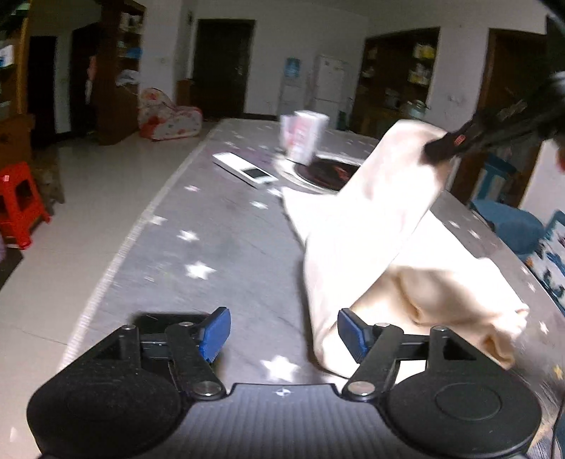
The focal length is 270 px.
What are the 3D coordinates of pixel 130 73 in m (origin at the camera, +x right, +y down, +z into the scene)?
(-2.213, -2.333, 2.884)

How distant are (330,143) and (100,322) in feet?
2.728

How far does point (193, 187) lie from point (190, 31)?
4761mm

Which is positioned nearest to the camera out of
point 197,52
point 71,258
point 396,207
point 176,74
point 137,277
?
point 396,207

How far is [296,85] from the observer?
170.18 inches

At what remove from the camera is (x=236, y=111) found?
14.738ft

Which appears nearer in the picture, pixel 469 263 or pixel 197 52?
pixel 469 263

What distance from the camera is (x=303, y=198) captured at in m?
0.403

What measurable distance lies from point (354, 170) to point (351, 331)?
0.591 metres

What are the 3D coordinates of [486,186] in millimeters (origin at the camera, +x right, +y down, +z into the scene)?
(2475, -581, 2486)

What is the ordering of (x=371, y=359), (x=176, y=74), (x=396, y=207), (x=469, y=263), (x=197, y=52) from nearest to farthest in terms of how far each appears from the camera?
(x=371, y=359)
(x=396, y=207)
(x=469, y=263)
(x=176, y=74)
(x=197, y=52)

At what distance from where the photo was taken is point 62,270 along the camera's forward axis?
3.374 feet

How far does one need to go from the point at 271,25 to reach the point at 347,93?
75.59 inches

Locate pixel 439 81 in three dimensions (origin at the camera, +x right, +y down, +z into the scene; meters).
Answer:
(1.779, -1.742, 2.286)

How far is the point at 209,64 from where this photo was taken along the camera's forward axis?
394.7 cm

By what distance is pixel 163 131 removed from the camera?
297.2 cm

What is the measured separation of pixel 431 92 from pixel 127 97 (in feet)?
13.209

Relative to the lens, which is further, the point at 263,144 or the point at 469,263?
the point at 263,144

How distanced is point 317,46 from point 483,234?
4.855 m

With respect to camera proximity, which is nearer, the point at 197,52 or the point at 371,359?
the point at 371,359

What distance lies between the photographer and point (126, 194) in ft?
5.811

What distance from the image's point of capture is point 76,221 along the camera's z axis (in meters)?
1.397

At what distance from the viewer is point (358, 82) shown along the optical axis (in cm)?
431.7
